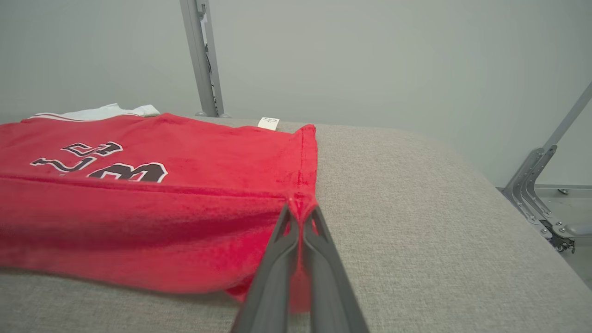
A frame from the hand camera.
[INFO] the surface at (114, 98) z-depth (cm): 64.5
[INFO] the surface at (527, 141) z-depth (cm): 65.9
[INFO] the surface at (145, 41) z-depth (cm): 55.6
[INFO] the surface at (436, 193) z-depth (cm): 24.1
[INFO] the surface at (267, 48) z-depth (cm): 55.4
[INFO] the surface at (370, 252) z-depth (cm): 17.2
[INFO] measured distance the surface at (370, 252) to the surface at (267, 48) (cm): 55.8
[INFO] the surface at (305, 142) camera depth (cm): 28.0
